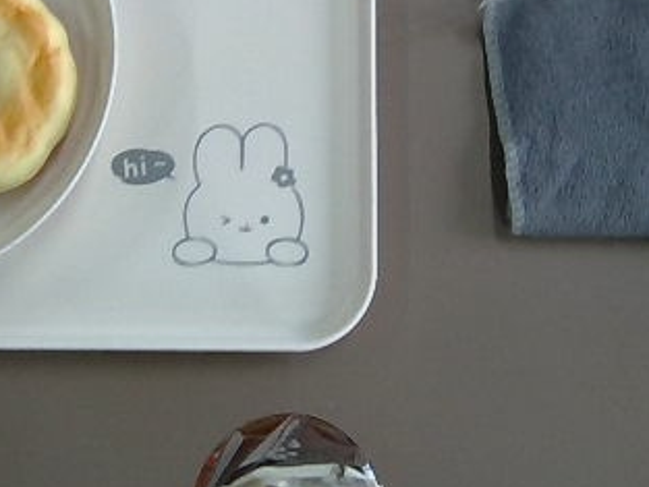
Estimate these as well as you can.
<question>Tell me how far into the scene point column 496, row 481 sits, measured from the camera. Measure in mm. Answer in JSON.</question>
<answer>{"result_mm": 434}</answer>
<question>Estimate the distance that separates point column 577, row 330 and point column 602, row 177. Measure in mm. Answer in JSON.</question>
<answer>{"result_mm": 69}</answer>
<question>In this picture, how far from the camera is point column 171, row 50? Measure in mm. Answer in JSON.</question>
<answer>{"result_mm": 429}</answer>
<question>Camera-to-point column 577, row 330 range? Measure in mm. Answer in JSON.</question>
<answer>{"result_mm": 439}</answer>
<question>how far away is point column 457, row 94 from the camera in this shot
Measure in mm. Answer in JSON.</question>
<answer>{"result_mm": 439}</answer>
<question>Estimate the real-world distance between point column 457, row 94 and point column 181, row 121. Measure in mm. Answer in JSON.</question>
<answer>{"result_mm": 126}</answer>
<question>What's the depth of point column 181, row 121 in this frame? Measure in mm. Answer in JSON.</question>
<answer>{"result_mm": 428}</answer>
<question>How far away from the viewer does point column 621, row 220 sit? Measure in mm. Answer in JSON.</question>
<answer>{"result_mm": 432}</answer>
